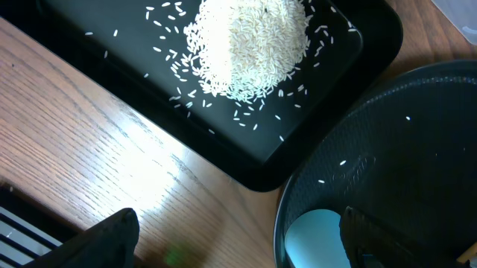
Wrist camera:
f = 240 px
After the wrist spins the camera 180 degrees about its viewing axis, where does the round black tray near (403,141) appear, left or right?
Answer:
left
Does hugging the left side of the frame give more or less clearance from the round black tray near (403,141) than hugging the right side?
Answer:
more
